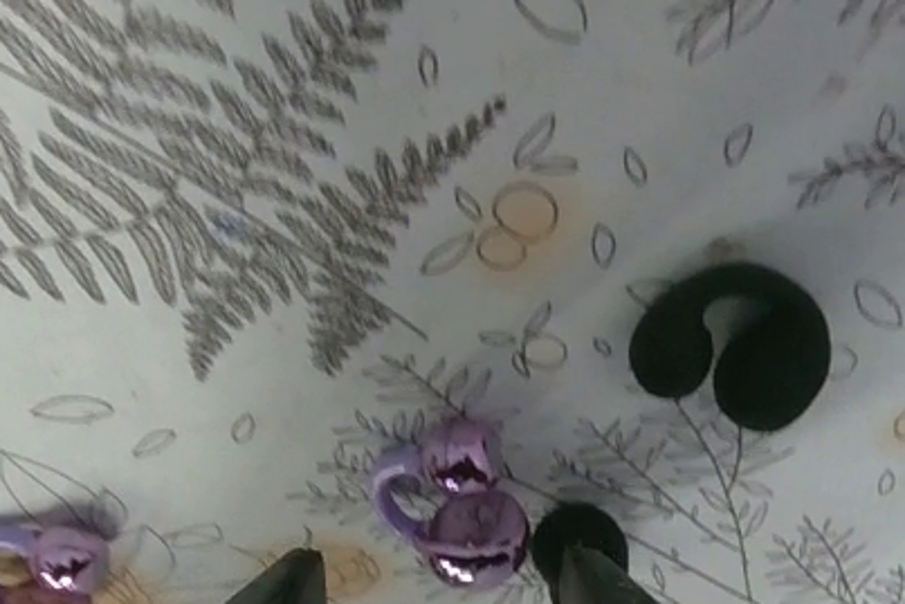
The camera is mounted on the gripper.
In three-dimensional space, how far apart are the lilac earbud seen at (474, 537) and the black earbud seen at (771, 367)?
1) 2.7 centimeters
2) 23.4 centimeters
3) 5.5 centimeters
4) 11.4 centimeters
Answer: 3
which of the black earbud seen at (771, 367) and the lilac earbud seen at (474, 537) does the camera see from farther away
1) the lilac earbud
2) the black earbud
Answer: 1
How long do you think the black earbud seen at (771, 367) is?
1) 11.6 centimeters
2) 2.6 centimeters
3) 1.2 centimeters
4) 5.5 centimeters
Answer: 2
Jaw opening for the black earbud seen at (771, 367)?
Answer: 1.8 centimeters
